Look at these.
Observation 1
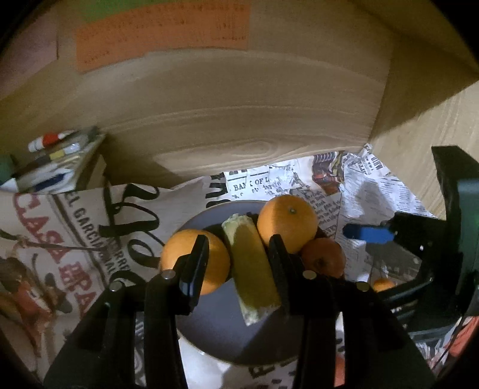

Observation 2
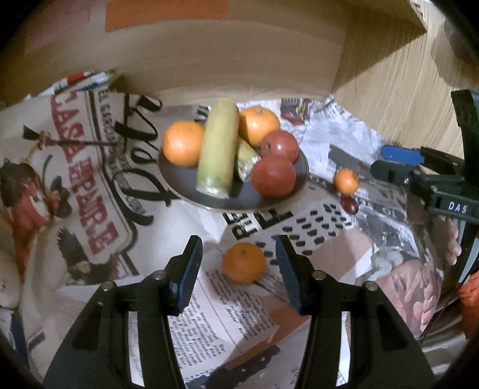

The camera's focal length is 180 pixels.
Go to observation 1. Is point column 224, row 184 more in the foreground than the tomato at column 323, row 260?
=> Nope
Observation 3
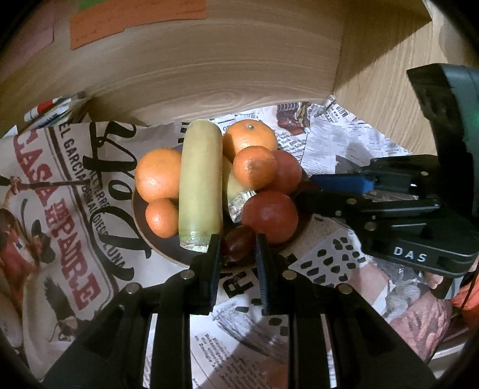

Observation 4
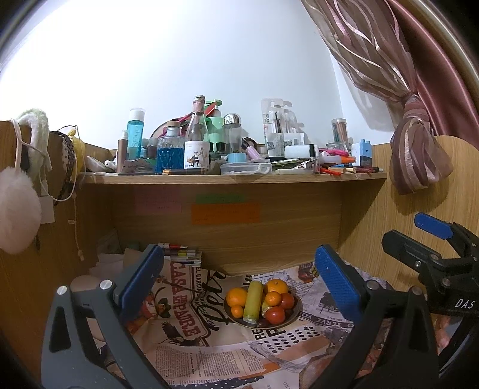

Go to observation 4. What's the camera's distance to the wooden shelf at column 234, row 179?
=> 321 millimetres
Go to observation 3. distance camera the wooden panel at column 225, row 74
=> 261 millimetres
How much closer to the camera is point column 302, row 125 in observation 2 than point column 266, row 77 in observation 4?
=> 178 millimetres
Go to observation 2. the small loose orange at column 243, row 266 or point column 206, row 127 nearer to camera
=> The small loose orange at column 243, row 266
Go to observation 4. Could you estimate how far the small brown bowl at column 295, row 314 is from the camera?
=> 346 millimetres
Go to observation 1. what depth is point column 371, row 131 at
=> 327 millimetres
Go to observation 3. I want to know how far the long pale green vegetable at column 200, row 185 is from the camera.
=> 137 millimetres
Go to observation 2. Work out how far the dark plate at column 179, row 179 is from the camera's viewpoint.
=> 196 millimetres
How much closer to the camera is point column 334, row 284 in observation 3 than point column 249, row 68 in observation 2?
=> 171 millimetres
